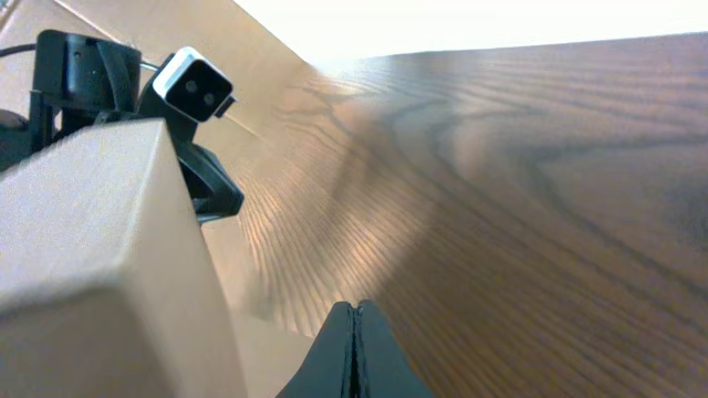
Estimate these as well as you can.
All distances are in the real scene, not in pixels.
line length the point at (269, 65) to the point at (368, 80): 43.2 centimetres
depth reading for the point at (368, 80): 51.1 centimetres
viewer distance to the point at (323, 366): 6.3 centimetres
